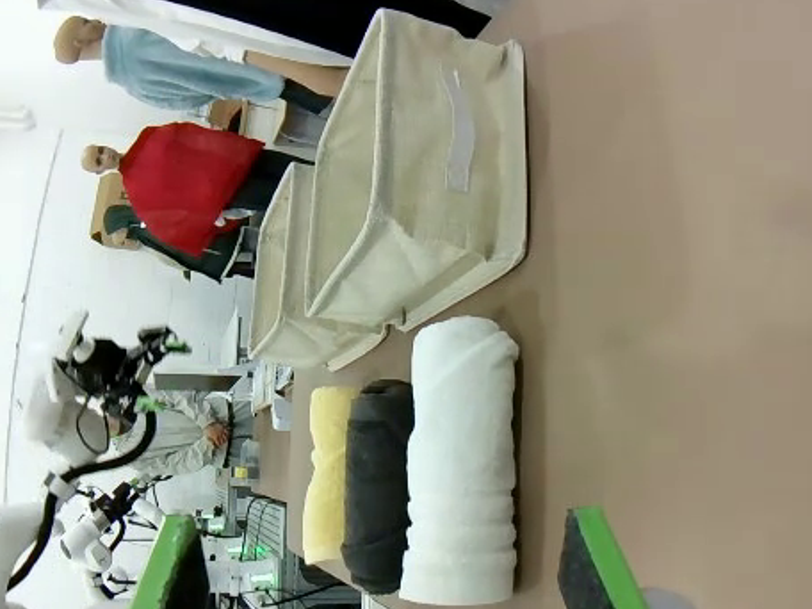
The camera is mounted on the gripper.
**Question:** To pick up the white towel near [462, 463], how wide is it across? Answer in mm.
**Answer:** approx. 79 mm

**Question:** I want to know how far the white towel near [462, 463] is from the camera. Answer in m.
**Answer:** approx. 0.444 m

